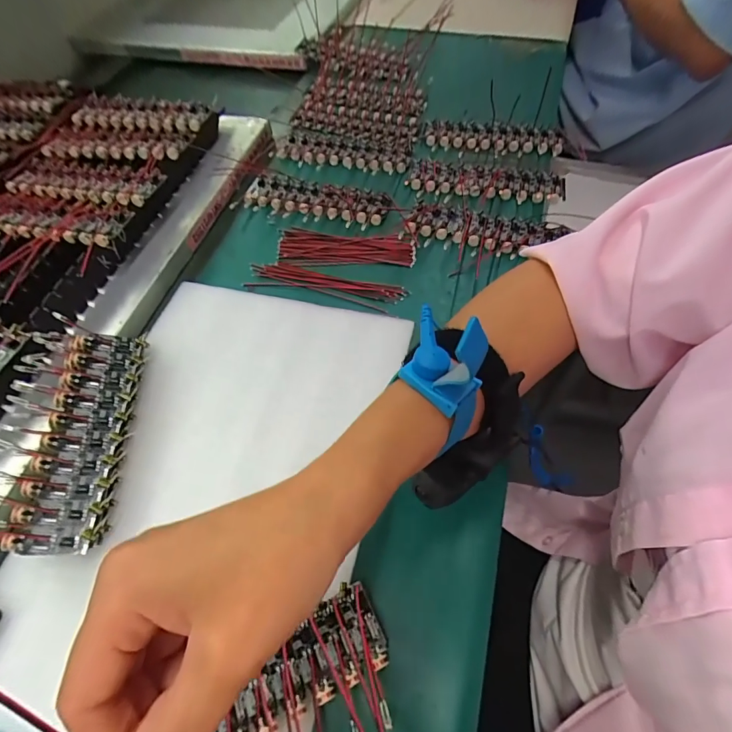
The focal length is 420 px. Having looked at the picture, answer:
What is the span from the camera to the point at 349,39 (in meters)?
0.63

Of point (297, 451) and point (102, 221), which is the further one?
point (102, 221)

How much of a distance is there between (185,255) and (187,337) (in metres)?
0.10

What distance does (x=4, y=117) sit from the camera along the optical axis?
0.49m

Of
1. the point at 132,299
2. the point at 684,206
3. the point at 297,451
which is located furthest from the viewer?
the point at 132,299

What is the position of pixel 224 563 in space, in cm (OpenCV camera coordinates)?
(-4.2, 5.8, 12.4)

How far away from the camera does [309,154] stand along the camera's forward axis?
497 mm

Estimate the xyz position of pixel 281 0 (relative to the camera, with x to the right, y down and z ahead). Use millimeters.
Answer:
(-125, -543, 623)

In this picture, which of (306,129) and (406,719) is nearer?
(406,719)

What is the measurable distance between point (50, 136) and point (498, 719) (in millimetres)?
727

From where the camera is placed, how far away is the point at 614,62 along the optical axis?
2.745ft

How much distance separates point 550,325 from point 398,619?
19.5 centimetres

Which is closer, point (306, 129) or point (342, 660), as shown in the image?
point (342, 660)

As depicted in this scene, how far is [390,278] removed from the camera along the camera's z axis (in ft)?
1.28

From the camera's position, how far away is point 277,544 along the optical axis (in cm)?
12.9

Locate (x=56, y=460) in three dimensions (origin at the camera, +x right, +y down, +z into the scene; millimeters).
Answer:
(-203, 62, 275)

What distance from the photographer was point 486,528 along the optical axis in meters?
0.27

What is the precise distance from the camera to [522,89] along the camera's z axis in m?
0.64

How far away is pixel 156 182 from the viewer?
1.305ft

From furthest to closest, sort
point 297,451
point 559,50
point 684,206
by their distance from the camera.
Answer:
point 559,50
point 297,451
point 684,206

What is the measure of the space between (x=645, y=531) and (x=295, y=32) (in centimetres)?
73.1

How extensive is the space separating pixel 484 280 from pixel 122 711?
36.6cm

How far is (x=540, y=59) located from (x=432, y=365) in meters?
0.68
